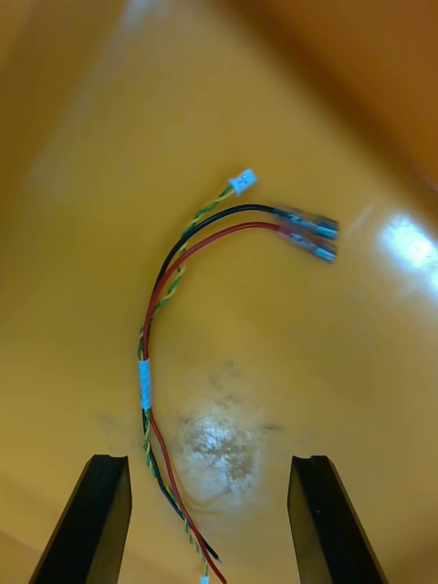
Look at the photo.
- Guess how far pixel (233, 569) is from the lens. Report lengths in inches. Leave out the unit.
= 7.7
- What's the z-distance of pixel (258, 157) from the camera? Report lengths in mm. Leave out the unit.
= 118
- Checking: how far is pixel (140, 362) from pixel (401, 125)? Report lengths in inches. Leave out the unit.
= 4.9
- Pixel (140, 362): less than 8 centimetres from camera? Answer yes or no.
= no
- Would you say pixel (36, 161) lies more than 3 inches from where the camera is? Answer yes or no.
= yes
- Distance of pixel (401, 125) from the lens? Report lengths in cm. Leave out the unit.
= 11.1
